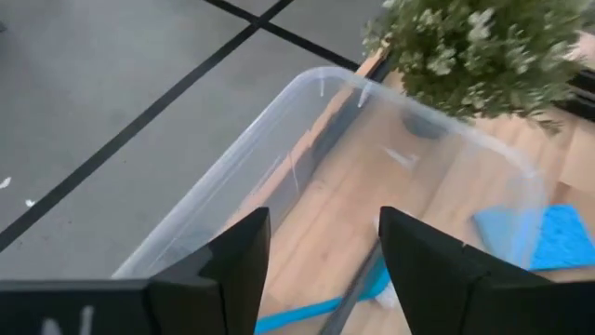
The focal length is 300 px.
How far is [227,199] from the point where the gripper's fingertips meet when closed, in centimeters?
14.9

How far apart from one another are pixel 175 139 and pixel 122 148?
242 millimetres

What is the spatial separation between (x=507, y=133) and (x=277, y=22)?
5.631 ft

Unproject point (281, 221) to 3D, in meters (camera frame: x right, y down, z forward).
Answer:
(-0.021, 0.057, 0.333)

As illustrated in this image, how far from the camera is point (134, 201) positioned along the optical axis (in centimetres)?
125.9

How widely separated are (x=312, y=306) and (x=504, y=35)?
27.5 centimetres

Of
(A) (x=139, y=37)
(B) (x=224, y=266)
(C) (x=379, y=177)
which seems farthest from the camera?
(A) (x=139, y=37)

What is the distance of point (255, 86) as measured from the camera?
1577 mm

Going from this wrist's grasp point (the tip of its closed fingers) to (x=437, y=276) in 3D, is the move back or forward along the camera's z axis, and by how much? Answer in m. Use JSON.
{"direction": "back", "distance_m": 0.040}

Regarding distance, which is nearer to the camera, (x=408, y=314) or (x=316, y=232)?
(x=408, y=314)

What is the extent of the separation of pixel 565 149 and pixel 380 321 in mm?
325

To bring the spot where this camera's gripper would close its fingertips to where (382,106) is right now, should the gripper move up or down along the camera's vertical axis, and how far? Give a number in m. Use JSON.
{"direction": "up", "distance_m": 0.069}

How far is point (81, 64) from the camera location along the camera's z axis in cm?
166.1

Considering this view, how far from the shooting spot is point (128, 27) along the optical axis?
180.6cm

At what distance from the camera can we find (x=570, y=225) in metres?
0.32

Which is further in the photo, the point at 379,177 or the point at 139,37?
the point at 139,37

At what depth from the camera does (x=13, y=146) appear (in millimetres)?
1397

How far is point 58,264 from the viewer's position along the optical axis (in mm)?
1129

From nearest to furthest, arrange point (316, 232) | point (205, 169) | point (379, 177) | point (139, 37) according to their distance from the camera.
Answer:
1. point (316, 232)
2. point (379, 177)
3. point (205, 169)
4. point (139, 37)

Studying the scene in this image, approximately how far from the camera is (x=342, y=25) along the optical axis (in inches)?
71.50

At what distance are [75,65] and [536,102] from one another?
2.09m

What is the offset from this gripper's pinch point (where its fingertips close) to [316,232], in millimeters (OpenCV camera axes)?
(8, 48, 219)

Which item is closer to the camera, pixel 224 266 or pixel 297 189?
pixel 224 266

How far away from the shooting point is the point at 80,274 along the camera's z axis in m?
1.11

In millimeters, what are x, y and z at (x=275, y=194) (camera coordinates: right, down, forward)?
(-27, 27, 332)

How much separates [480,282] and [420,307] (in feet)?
0.08

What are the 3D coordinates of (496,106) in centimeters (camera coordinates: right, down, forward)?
(16.2, -5.3, 24.6)
